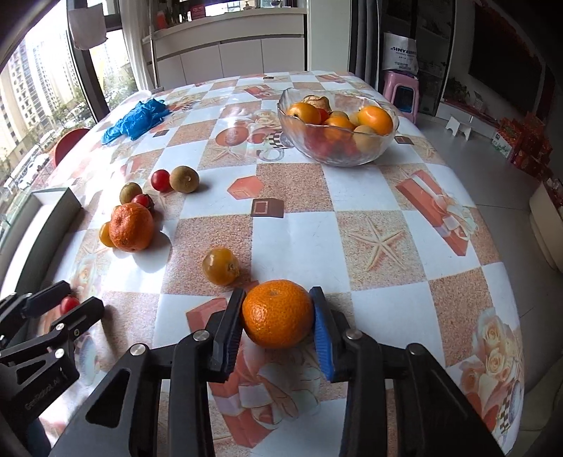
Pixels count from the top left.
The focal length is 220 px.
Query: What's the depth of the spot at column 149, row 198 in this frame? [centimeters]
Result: 16.5 cm.
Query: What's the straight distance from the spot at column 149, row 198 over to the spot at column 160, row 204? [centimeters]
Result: 1.8 cm.
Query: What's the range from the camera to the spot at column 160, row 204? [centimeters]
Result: 18.2 cm.
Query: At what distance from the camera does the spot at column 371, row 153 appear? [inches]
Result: 6.7 in.
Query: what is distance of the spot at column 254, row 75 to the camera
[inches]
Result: 17.4 in.
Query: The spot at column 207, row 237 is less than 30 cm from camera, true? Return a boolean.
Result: True
